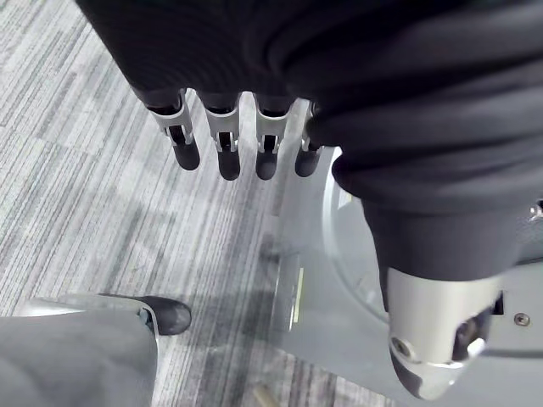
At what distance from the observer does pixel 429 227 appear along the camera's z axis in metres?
0.069

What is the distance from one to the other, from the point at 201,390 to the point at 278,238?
13.34 inches

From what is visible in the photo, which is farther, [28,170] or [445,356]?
[28,170]

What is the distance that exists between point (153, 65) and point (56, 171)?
60.3 centimetres

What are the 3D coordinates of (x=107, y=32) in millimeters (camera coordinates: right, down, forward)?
(-45, -47, 68)

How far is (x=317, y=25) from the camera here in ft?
0.169

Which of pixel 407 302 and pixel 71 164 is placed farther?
pixel 71 164

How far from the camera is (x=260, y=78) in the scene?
7.8 cm

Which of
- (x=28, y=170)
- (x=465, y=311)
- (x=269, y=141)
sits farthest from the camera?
(x=28, y=170)

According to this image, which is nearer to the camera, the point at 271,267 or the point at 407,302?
the point at 407,302

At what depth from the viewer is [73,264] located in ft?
1.594

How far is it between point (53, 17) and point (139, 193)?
0.509m

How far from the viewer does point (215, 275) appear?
0.554 meters

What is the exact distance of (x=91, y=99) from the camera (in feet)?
1.908

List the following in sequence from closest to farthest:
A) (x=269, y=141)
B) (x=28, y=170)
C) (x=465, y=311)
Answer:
(x=465, y=311)
(x=269, y=141)
(x=28, y=170)

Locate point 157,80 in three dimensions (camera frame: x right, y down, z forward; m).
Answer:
(-0.039, -0.043, 0.086)

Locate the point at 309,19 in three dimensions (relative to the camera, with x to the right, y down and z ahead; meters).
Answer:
(0.007, -0.038, 0.051)

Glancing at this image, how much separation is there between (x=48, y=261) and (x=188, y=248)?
0.799 feet

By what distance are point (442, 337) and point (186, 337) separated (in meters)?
0.525

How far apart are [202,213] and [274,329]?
31.2 centimetres

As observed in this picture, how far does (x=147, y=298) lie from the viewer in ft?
1.614

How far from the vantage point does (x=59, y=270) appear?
477mm

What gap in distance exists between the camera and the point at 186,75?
81mm
